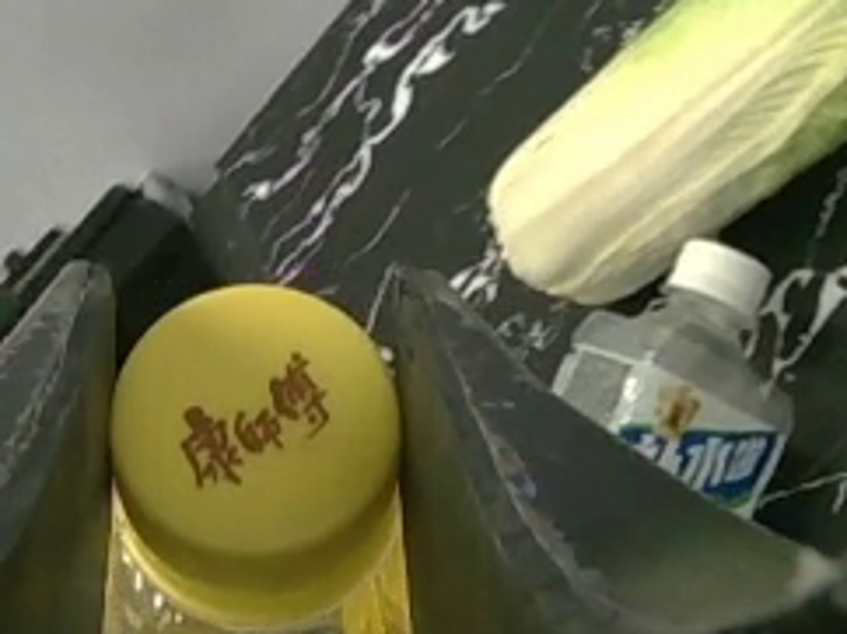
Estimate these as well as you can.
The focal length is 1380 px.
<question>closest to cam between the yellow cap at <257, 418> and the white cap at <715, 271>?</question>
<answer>yellow cap</answer>
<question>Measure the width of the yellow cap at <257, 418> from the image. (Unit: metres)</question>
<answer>0.026</answer>
